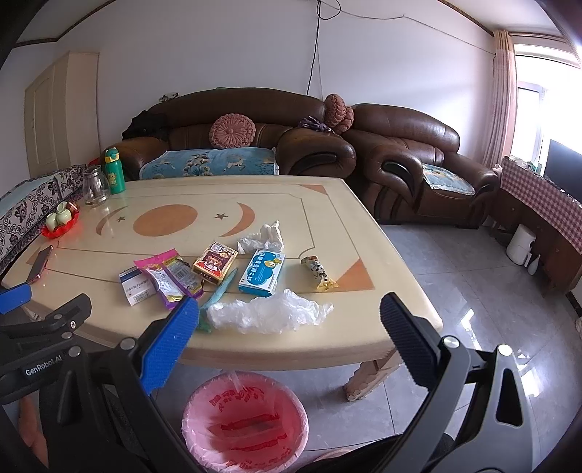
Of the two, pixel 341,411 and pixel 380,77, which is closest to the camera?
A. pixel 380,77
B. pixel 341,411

B

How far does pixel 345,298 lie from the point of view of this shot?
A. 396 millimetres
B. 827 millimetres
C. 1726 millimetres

A

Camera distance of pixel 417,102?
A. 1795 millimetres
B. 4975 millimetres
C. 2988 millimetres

A

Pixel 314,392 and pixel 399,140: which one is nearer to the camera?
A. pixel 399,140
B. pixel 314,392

B

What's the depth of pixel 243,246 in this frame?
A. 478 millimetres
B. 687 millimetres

A

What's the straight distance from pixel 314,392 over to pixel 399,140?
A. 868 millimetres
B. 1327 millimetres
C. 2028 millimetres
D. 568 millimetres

C

